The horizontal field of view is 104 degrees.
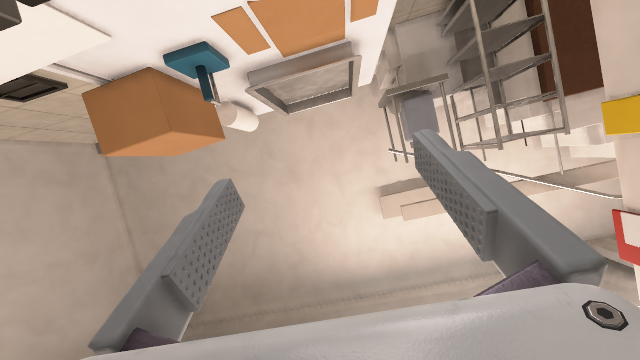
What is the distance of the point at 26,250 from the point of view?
3.036 meters

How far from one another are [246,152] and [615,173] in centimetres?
444.1

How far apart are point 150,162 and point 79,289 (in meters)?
2.009

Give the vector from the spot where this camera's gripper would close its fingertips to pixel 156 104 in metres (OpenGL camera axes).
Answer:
(-0.432, 0.195, -0.516)

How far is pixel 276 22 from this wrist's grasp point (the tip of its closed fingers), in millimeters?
585

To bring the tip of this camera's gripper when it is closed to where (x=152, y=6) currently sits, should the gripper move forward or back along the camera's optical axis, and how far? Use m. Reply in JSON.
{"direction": "forward", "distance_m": 0.315}

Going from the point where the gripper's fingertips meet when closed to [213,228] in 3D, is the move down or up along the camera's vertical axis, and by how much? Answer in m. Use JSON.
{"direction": "down", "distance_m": 0.027}

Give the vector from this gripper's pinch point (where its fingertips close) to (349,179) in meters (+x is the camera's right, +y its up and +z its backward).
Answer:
(0.452, 0.004, -3.721)

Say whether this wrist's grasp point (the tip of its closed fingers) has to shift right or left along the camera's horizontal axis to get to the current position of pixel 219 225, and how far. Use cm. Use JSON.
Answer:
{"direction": "left", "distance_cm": 5.1}

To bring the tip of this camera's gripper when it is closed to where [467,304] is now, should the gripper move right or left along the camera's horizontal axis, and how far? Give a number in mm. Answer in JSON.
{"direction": "right", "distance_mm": 24}

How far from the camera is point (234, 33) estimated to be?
60.1 cm

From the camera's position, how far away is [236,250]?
4187mm

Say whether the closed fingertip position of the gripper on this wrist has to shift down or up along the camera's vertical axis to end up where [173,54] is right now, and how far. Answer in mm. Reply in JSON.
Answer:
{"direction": "up", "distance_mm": 302}

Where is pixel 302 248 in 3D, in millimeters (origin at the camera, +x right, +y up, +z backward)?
(-282, -1105, -4057)

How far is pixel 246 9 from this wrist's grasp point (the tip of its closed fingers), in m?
0.548

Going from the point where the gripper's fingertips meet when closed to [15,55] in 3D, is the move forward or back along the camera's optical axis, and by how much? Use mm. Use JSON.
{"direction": "forward", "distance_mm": 332}

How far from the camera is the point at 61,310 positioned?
3230 mm

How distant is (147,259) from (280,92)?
4674 mm

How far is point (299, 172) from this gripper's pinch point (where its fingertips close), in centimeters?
381.2

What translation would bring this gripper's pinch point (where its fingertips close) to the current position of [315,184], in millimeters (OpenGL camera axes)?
(-71, -74, -3787)
